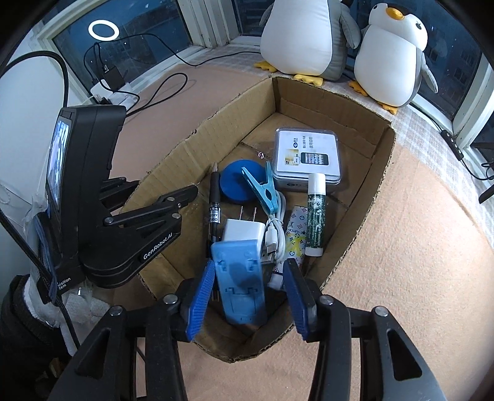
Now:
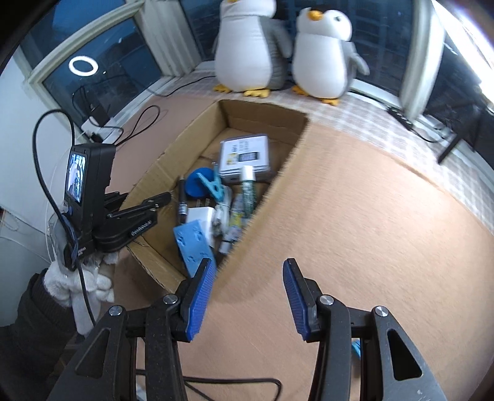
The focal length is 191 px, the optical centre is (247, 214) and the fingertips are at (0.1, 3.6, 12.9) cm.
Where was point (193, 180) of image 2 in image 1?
[231, 175]
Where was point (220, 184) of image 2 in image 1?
[274, 190]
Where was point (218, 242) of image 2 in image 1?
[268, 273]
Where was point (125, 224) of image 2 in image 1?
[133, 243]
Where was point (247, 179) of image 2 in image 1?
[318, 193]
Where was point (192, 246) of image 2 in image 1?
[238, 277]
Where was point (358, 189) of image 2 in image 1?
[419, 220]
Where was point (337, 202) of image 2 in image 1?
[400, 233]
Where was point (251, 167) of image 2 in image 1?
[323, 176]
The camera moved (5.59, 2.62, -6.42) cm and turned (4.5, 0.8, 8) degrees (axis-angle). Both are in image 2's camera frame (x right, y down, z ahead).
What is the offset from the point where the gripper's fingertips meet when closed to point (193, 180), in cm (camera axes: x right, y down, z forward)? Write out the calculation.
Same point in image 1: (231, 175)
Lens distortion: too large to triangulate
Estimated depth ≈ 26.7 cm
Right of the camera ≈ -8.0 cm
Down from the camera ≈ -4.9 cm
Offset = (right, down, depth) - fingertips = (-8.0, -4.9, 26.7) - (0.1, 3.6, 12.9) = (-8.1, -8.5, 13.8) cm
Between the fingers? no
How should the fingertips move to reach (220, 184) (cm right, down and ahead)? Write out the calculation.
Same point in image 1: (274, 190)
Lens distortion: small
With the camera's turn undone = (274, 190) rotated by (-4.5, -0.8, -8) degrees = (269, 202)
Parallax in x = 269 - 220 = 49 px
Pixels from centre = 269 - 247 = 22 px
Depth = (focal length * move right - pixels from centre * move ahead) / parallax = (191 * 5.59 - 22 * (-6.42)) / 49 = (1067.69 - (-141.24)) / 49 = 1208.93 / 49 = 24.7 cm
Right of the camera = (x - centre x) * depth / focal length = (220 - 247) * 24.7 / 191 = -3.5 cm
Down from the camera = (y - centre y) * depth / focal length = (184 - 214) * 24.7 / 191 = -3.9 cm
Offset = (right, down, depth) - fingertips = (-3.5, -3.9, 24.7) - (0.1, 3.6, 12.9) = (-3.6, -7.5, 11.8) cm
Between the fingers? no
